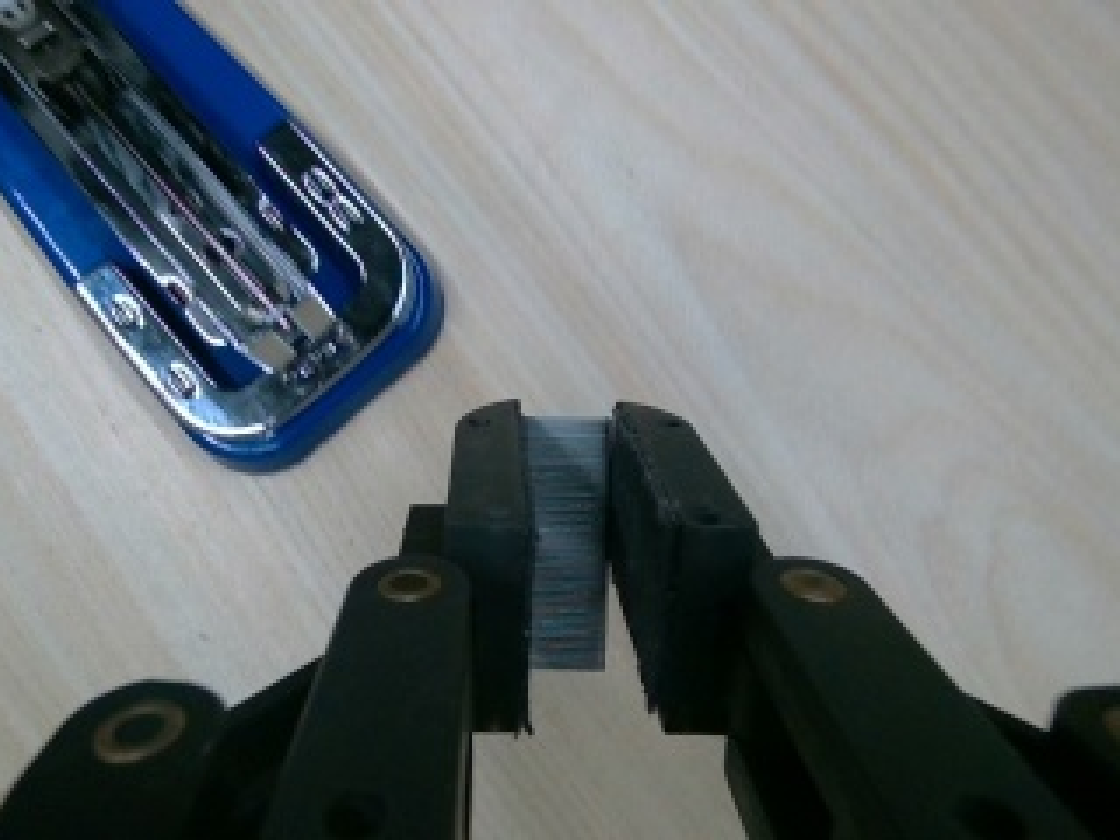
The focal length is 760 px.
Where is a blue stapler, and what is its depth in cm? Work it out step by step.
Position in the image: (239, 267)
Opposite edges: (54, 259), (262, 88)
Apparent size = sqrt((262 - 54)^2 + (259 - 88)^2) = 269 px
True size: about 5.3 cm
Depth = focal length * true size / apparent size = 760 * 5.3 / 269 = 15.0 cm
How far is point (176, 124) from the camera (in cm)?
15.1
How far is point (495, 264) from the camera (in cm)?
16.0
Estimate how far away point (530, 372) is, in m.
0.157
